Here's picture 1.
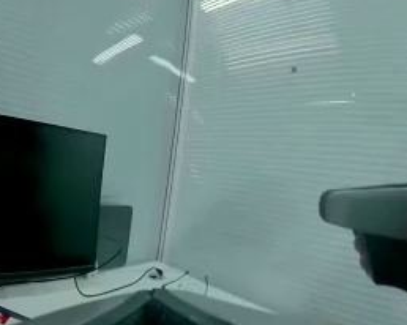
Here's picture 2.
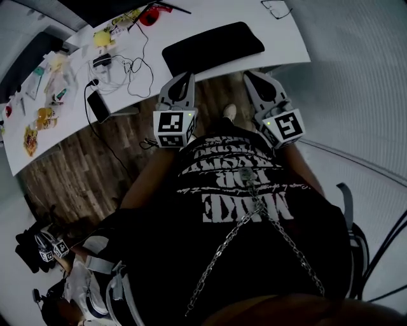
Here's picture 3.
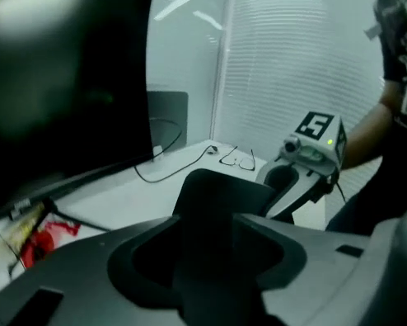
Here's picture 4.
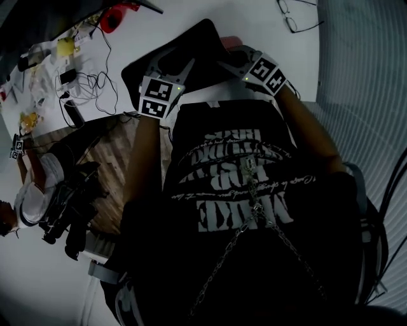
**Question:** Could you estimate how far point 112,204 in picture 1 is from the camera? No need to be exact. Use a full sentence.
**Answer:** Point 112,204 in picture 1 has a depth from the camera of 81 cm.

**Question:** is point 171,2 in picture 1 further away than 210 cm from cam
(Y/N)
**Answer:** N

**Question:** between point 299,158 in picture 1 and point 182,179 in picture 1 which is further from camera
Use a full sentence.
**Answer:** When point 299,158 in picture 1 and point 182,179 in picture 1 are compared by camera distance, the farther is point 182,179 in picture 1.

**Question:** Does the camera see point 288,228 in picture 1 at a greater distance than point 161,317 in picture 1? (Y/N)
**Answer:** Y

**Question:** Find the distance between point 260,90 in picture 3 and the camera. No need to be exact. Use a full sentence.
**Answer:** The camera depth at point 260,90 in picture 3 is 46 cm.

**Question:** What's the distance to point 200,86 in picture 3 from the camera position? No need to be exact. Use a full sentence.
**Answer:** The distance between the lens and point 200,86 in picture 3 is 52 cm.

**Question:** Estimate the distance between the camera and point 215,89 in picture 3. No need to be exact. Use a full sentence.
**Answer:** The camera depth at point 215,89 in picture 3 is 59 cm.

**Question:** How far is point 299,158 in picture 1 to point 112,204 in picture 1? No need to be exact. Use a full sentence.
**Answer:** Measured in 3D, the distance from point 299,158 in picture 1 to point 112,204 in picture 1 is 65 cm.

